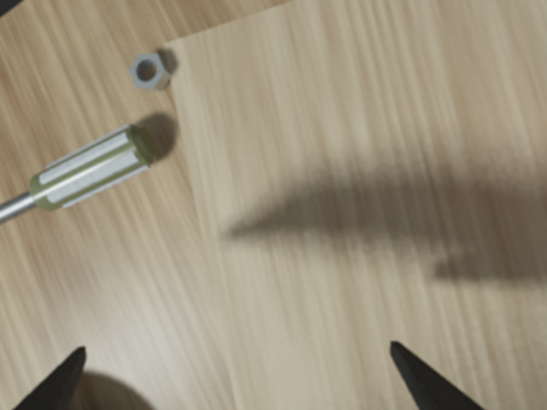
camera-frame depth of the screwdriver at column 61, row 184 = 16.7 centimetres
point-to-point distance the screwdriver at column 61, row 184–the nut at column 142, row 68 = 6.6 centimetres
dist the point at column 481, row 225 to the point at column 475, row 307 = 3.1 centimetres
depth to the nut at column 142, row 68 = 17.5 centimetres
